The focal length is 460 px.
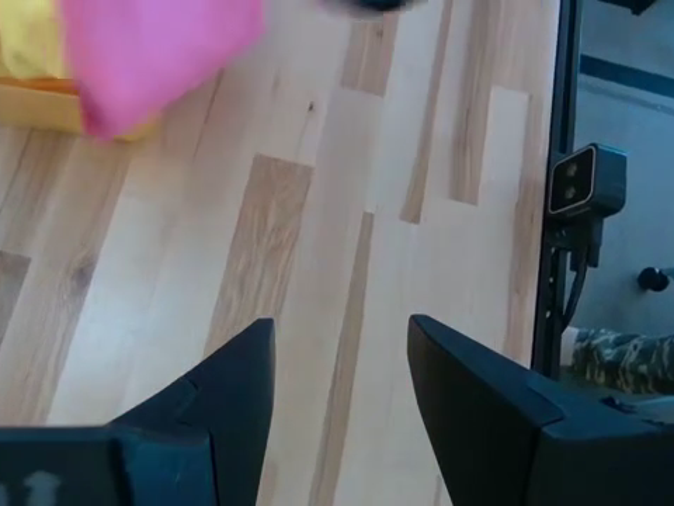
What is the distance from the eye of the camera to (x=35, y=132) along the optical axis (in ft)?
1.034

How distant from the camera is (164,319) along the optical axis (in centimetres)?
30.2

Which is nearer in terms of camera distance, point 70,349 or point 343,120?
point 70,349

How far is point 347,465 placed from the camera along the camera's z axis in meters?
0.303

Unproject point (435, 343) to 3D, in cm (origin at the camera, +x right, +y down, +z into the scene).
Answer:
(1.9, 1.8, 9.0)

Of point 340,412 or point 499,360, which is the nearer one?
point 499,360

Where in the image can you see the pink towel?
(160,56)

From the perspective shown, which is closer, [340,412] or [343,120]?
[340,412]

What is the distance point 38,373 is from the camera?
279 millimetres

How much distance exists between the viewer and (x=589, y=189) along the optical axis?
32.7cm

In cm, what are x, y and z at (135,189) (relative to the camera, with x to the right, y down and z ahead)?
(-14.7, -4.7, 31.9)

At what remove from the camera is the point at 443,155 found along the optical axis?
1.213ft

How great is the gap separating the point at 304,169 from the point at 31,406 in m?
0.247

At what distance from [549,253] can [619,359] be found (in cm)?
86.7

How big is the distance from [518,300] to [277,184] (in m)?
0.200

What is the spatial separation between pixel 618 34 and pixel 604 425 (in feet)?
5.935

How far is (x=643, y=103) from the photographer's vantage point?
4.739 feet

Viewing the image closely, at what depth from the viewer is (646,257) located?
132.0cm
